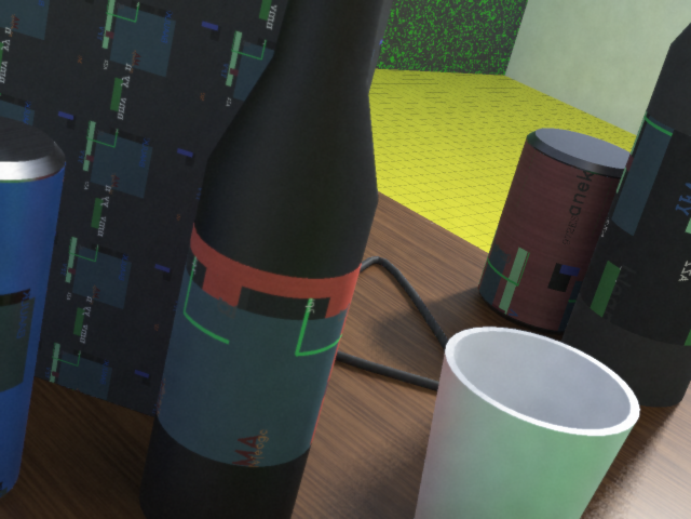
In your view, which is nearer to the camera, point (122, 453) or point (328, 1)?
point (328, 1)

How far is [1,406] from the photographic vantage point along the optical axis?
0.36 m

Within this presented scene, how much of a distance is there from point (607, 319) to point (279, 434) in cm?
26.8

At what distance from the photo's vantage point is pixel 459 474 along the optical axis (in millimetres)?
365

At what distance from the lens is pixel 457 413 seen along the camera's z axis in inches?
14.19

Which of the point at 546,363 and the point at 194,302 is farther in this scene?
the point at 546,363

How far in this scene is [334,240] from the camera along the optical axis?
13.46 inches

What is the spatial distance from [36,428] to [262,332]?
5.27 inches

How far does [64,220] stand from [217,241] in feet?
0.37

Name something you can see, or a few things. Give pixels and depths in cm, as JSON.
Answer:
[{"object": "can", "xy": [550, 227], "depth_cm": 61.3}]

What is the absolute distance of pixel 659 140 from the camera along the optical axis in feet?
1.79

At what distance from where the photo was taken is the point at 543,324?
0.63 meters

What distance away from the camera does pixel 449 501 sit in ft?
1.22

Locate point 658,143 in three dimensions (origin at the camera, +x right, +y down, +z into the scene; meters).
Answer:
(0.162, -0.060, 0.546)

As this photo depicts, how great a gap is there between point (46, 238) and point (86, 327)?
110mm

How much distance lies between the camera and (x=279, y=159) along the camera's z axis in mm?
332

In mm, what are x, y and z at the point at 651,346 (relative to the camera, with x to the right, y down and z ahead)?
(166, 47, 569)

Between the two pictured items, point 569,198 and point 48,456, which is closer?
point 48,456
